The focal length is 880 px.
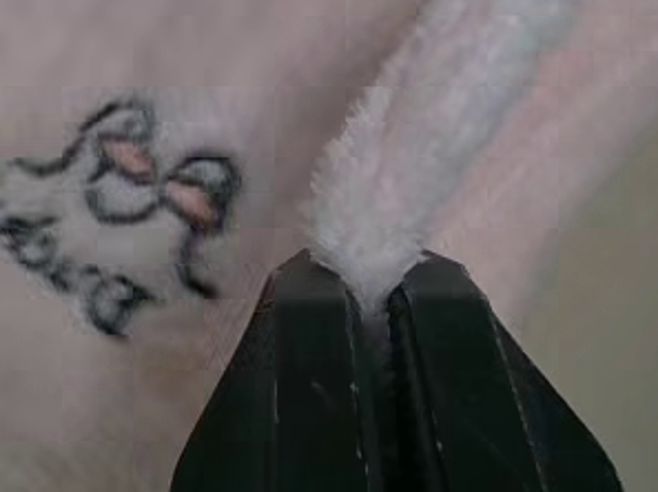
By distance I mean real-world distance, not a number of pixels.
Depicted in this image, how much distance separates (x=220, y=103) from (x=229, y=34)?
0.011 m

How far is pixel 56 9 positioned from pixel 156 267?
0.160 feet

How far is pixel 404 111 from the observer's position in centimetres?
8.6

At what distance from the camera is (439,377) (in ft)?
0.227

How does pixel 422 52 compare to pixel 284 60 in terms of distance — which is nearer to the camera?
pixel 422 52

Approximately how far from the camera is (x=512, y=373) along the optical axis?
71 mm

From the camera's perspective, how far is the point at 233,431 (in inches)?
2.60

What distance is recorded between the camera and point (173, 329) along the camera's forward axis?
0.377 ft

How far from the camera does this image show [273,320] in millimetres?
75

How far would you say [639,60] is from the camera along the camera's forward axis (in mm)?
114

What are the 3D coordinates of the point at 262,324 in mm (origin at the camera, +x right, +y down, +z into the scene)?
(-6, 7, 75)

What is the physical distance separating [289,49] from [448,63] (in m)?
0.040

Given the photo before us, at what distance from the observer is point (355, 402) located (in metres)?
0.067

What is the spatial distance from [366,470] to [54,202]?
0.263 ft

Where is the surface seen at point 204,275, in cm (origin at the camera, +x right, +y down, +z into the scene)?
(-1.7, 0.4, 11.6)

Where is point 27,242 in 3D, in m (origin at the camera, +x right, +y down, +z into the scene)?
(-0.044, 0.000, 0.125)

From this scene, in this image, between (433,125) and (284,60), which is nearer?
(433,125)

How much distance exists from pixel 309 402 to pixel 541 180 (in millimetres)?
54

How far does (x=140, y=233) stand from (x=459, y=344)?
0.205ft

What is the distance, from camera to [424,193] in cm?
8.7
